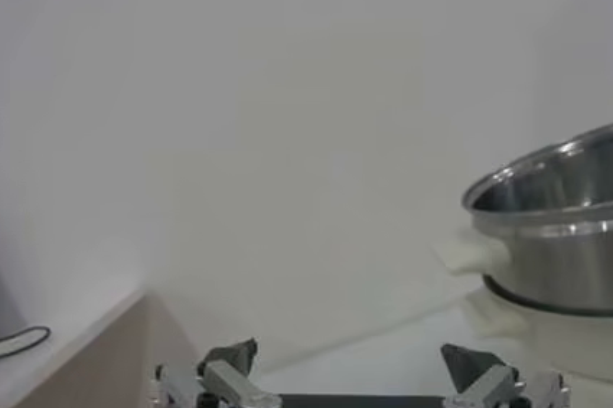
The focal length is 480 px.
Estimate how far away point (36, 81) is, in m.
0.732
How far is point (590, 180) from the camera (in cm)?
49.3
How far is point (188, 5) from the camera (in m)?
0.701
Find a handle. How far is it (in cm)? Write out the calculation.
Position in the image: (472, 253)
Edge pixels: (447, 267), (497, 239)
Span in pixels = √((497 − 447)² + (267 − 239)²) = 57 px
Real span ≈ 4.4 cm
Depth = focal length × real span ÷ span in pixels = 480 × 4.4 ÷ 57 = 37.1 cm
